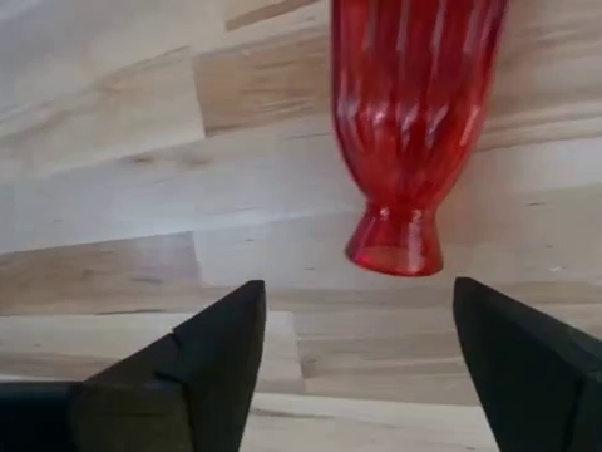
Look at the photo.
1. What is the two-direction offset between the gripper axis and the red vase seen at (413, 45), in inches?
Go 0.6 in to the right and 2.5 in up.
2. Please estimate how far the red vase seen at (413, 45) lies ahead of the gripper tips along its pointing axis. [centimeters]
2.9 cm from the fingertips.
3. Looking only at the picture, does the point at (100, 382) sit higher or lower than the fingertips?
The point at (100, 382) is lower in the picture.
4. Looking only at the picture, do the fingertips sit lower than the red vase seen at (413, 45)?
Yes.
